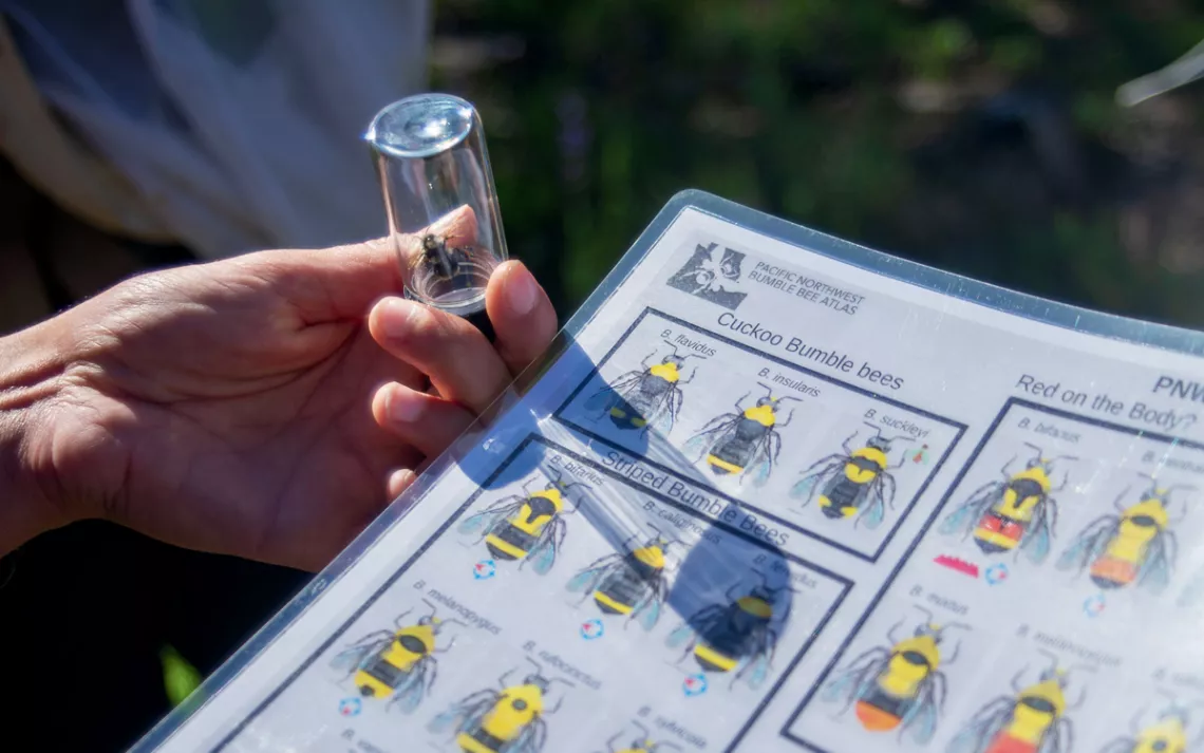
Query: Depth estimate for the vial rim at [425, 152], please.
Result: Approximately 41.8 cm
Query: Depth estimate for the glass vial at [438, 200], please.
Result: Approximately 45.6 cm
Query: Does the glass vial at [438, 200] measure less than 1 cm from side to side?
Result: No
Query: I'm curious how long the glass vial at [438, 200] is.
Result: Approximately 5.8 cm
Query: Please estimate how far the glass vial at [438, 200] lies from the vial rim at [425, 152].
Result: Approximately 3.8 cm
